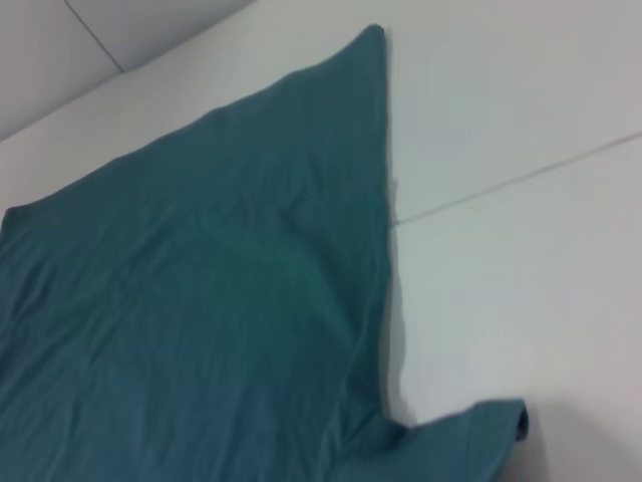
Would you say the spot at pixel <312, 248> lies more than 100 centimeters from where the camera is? no
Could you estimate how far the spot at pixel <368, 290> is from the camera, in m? 0.371 meters
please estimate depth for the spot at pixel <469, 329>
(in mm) 318 millimeters
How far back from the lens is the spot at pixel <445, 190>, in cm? 40.2 centimeters
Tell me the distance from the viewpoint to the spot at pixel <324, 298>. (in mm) 386 millimeters
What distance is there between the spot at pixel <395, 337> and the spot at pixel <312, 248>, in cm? 11.5 centimeters
